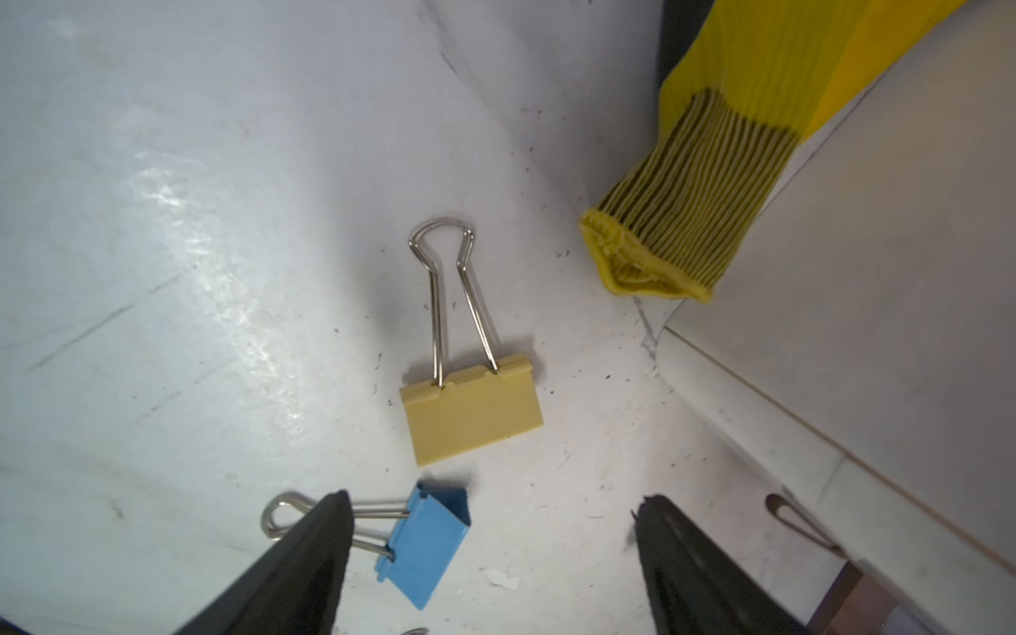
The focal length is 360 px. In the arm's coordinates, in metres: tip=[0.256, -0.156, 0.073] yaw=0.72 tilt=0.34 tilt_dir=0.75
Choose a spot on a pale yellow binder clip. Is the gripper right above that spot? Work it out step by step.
Pale yellow binder clip: pixel (478, 406)
Where the gripper would land: (457, 394)
Offset right in the image ≈ 0.008 m
Offset up in the image ≈ -0.006 m
Image right, in the arm's axes = (cos(yaw), sin(yaw)) = (cos(0.72), sin(0.72)) = (0.752, 0.659)
Image up, in the arm's axes = (-sin(yaw), cos(yaw)) = (-0.659, 0.752)
Move = offset right × image right + offset up × image up = 0.008 × (0.752, 0.659) + (-0.006) × (-0.659, 0.752) = (0.010, 0.001) m
Target = tip + move = (0.256, -0.156) + (0.010, 0.001) = (0.266, -0.155) m
Length of the move = √(0.010² + 0.001²) = 0.010 m
Lined up (within 0.02 m)? 0.010 < 0.02, so yes
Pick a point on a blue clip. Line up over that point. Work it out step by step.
Blue clip: pixel (425, 541)
Where the gripper would land: (457, 394)
Offset right in the image ≈ -0.019 m
Offset up in the image ≈ -0.069 m
Image right, in the arm's axes = (cos(yaw), sin(yaw)) = (cos(0.72), sin(0.72)) = (0.752, 0.659)
Image up, in the arm's axes = (-sin(yaw), cos(yaw)) = (-0.659, 0.752)
Move = offset right × image right + offset up × image up = -0.019 × (0.752, 0.659) + (-0.069) × (-0.659, 0.752) = (0.031, -0.064) m
Target = tip + move = (0.256, -0.156) + (0.031, -0.064) = (0.287, -0.220) m
Length of the move = √(0.031² + (-0.064)²) = 0.071 m
Lined up to begin with (within 0.02 m)? 0.071 ≥ 0.02, so no
